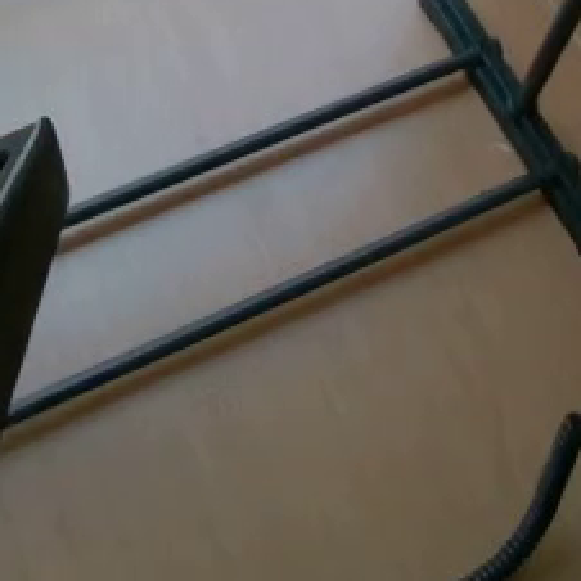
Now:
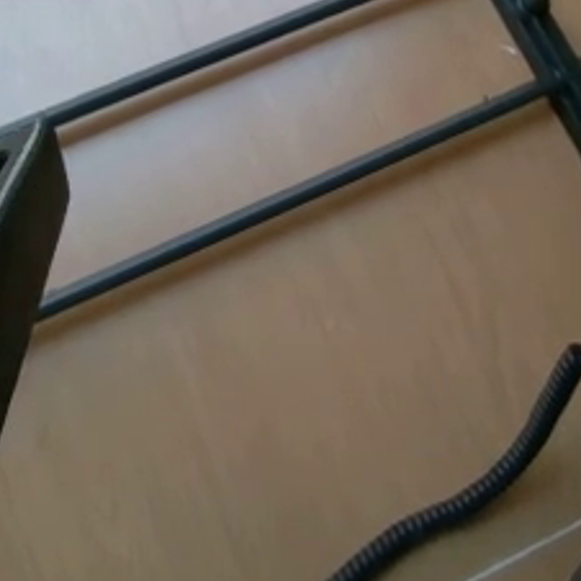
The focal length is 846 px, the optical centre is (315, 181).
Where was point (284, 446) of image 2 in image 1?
[295, 526]
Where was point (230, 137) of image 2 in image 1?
[243, 230]
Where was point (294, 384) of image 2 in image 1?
[305, 464]
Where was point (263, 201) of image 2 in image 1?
[274, 289]
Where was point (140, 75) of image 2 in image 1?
[160, 175]
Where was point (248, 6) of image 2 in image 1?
[260, 112]
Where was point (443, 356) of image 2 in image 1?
[450, 436]
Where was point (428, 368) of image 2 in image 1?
[435, 449]
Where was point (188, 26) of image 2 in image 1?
[205, 131]
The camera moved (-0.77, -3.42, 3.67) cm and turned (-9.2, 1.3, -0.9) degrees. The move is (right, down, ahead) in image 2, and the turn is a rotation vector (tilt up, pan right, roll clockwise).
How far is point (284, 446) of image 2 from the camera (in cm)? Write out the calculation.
In image 1: (295, 526)
Lens distortion: small
With the camera's turn undone = (295, 526) rotated by (9.2, -1.3, 0.9) degrees = (273, 376)
Parallax in y = 376 - 446 = -70 px
Pixels from centre = 376 - 181 = 195 px
Depth = (focal length * move down - pixels from centre * move ahead) / parallax = (846 * (-3.42) - 195 * 3.67) / (-70) = (-2893.32 - 715.65) / (-70) = -3608.97 / (-70) = 51.6 cm
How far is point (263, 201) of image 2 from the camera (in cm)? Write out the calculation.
In image 1: (274, 289)
Lens distortion: small
With the camera's turn undone = (274, 289) rotated by (9.2, -1.3, 0.9) degrees = (254, 152)
Parallax in y = 152 - 201 = -49 px
Pixels from centre = 152 - 181 = -29 px
Depth = (focal length * move down - pixels from centre * move ahead) / parallax = (846 * (-3.42) - (-29) * 3.67) / (-49) = (-2893.32 - (-106.43)) / (-49) = -2786.89 / (-49) = 56.9 cm
